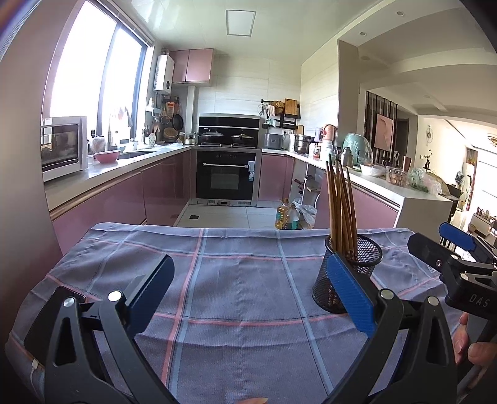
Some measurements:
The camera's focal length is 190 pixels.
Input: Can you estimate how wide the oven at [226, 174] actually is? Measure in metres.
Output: 0.88
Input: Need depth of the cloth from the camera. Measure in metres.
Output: 0.21
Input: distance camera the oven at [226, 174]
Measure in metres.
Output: 2.50
